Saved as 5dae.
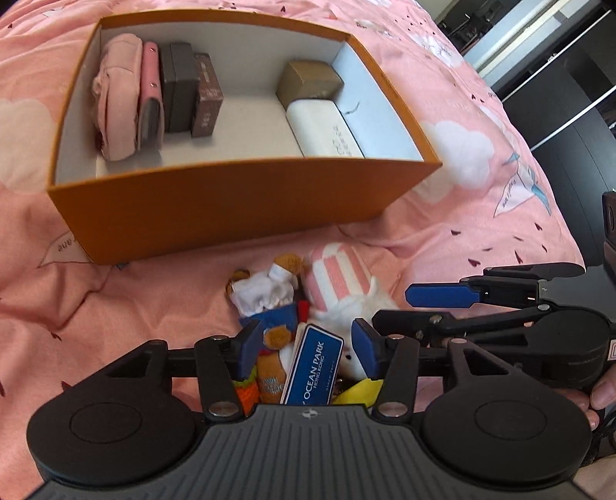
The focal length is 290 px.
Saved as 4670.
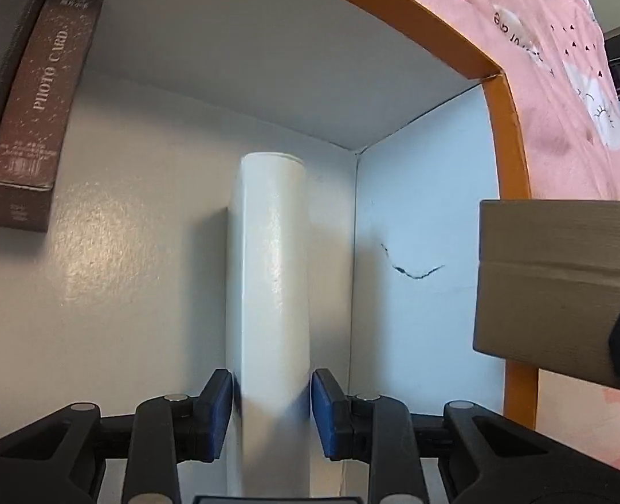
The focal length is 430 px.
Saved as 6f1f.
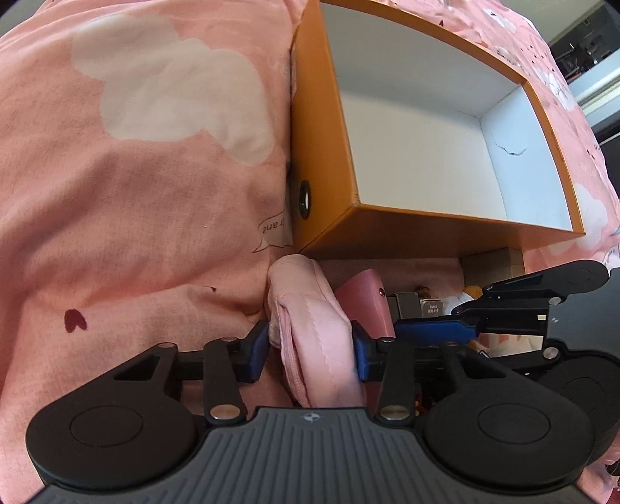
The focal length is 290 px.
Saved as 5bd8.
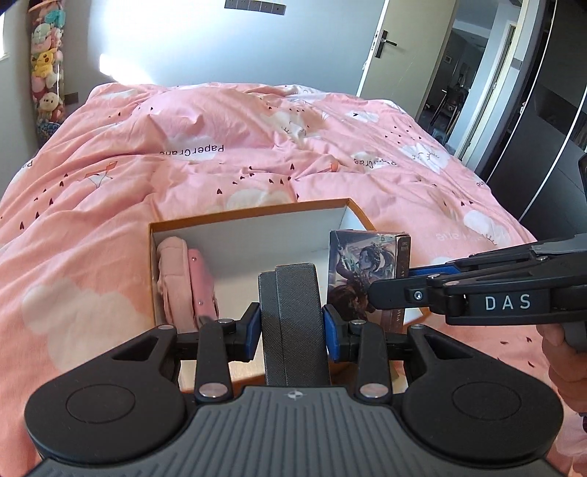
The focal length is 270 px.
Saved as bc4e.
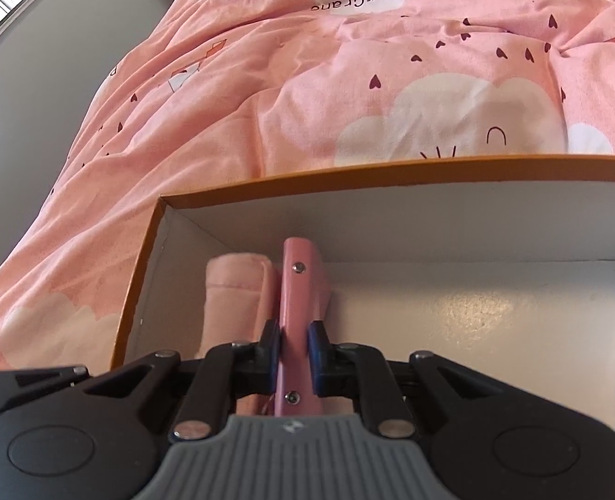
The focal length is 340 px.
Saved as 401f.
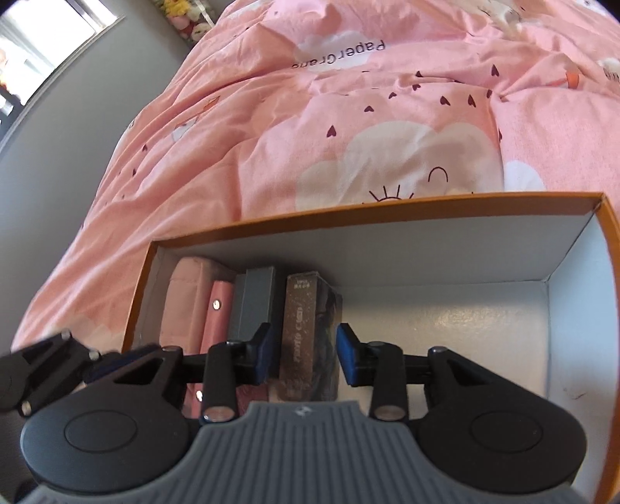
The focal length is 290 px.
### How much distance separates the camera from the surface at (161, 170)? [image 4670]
19.0cm

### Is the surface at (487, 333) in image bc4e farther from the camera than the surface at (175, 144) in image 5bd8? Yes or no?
no

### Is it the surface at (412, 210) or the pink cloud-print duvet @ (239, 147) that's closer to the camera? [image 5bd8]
the surface at (412, 210)

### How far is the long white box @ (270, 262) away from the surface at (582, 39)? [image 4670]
103.1cm

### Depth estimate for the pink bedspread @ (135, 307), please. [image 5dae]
20.2cm

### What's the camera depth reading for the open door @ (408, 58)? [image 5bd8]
184.5cm

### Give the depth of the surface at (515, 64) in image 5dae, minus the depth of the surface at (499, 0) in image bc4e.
103.5cm

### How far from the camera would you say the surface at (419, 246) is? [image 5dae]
32.4cm

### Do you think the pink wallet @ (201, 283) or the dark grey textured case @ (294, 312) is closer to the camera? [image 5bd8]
the dark grey textured case

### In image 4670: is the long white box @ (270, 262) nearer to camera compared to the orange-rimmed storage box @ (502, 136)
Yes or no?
yes

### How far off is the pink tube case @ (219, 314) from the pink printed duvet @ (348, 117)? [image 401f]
21.6cm

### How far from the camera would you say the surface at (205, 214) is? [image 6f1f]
14.1cm

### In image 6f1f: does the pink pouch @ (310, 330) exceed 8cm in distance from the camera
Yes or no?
yes

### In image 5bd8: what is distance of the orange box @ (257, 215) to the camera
37.8cm

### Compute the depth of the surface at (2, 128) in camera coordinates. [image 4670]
10.2cm

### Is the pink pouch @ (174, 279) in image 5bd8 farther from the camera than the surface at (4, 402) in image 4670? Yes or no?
yes

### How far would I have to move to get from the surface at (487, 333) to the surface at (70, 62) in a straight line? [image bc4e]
168.8cm

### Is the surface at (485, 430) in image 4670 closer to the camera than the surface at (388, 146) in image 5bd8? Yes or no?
yes

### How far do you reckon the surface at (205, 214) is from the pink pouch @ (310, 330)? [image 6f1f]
7.9cm

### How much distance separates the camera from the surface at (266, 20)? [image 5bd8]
146.3cm

